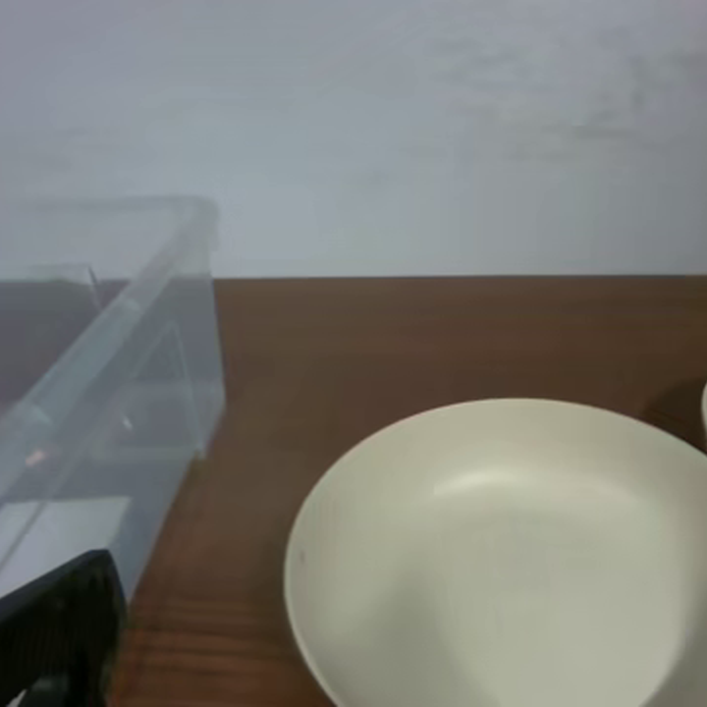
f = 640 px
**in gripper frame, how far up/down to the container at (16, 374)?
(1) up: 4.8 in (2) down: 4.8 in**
(2) down: 4.8 in

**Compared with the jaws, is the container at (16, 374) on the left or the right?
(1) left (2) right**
(1) left

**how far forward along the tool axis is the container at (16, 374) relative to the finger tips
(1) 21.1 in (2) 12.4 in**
(2) 12.4 in

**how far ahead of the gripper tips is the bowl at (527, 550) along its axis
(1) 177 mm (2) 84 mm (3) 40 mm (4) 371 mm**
(1) 177 mm

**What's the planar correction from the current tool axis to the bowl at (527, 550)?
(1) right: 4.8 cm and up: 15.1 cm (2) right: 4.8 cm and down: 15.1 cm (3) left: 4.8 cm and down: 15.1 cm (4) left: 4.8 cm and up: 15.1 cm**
(2) right: 4.8 cm and down: 15.1 cm

